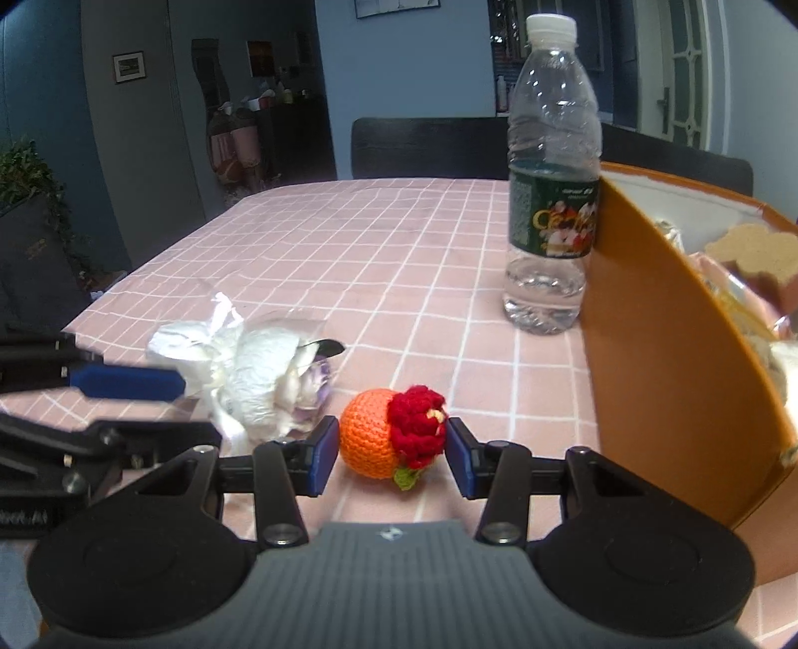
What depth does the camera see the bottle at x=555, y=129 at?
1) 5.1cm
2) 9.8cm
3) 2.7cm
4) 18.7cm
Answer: 4
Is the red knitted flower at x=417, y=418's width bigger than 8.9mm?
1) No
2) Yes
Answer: 2
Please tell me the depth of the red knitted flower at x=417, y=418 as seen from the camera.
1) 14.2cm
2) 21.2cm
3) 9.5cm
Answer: 1
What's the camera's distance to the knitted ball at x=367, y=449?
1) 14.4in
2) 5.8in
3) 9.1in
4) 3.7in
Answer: 2
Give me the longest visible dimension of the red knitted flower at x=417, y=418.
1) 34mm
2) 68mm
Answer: 1
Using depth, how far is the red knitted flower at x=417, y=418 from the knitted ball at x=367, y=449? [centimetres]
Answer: 2.5cm
